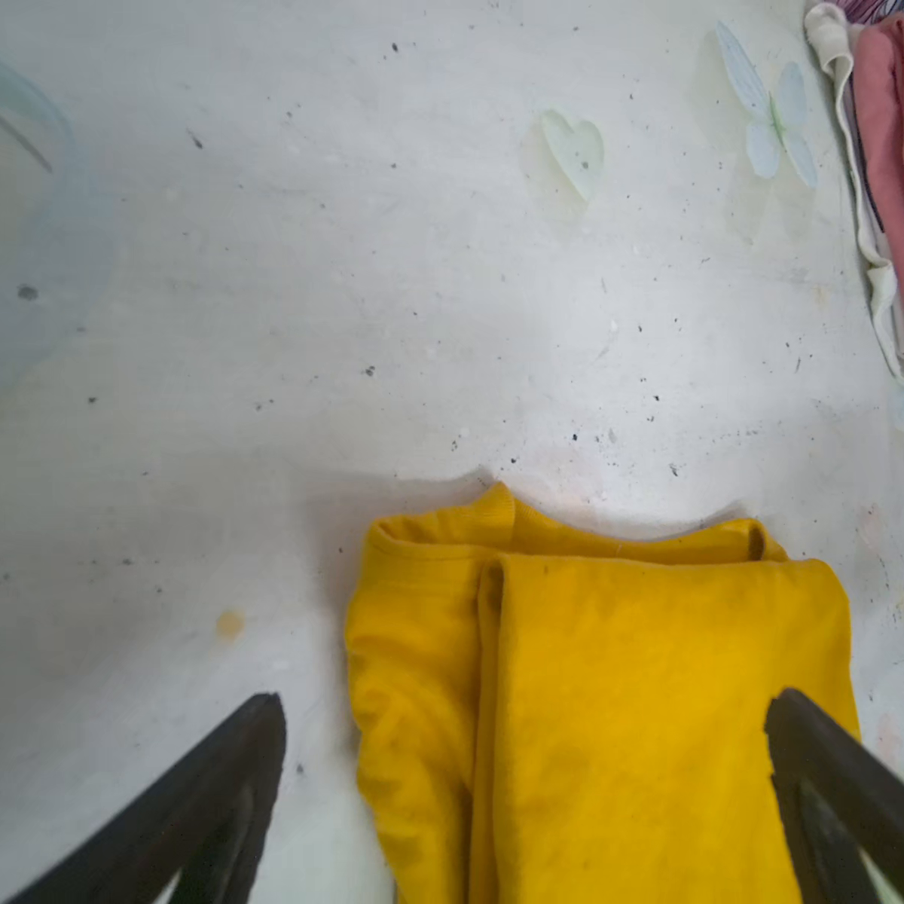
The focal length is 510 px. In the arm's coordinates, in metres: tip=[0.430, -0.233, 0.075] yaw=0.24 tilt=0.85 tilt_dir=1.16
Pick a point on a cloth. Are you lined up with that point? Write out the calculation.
Cloth: at (569, 670)
Going straight down, the gripper lands at: (421, 674)
Error right in the image ~ 0.040 m
Error up in the image ~ -0.002 m
Image right, in the arm's axes = (cos(yaw), sin(yaw)) = (cos(0.24), sin(0.24)) = (0.971, 0.238)
Image up, in the arm's axes = (-sin(yaw), cos(yaw)) = (-0.238, 0.971)
Move = error right * image right + error up * image up = 0.040 * (0.971, 0.238) + (-0.002) * (-0.238, 0.971) = (0.039, 0.008) m
Target = tip + move = (0.430, -0.233) + (0.039, 0.008) = (0.469, -0.225) m
Length of the move = sqrt(0.039**2 + 0.008**2) = 0.040 m
Lined up (within 0.02 m)? 0.040 >= 0.02, so no
